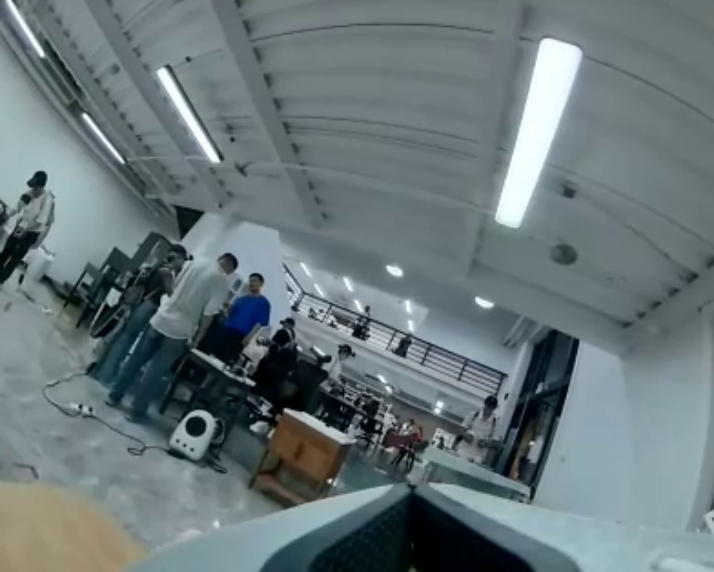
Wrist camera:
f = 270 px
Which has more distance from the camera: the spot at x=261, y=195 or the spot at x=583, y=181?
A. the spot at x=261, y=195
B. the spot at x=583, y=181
A
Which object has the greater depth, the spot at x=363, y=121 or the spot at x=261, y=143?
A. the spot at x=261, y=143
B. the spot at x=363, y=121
A
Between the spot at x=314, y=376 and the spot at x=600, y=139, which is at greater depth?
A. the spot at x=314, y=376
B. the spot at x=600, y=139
A
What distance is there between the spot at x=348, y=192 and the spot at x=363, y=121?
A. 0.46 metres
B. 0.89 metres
B
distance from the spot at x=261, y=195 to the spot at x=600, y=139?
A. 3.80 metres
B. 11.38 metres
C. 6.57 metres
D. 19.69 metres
A
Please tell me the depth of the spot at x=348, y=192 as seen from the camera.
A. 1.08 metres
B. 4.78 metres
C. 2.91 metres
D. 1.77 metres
C
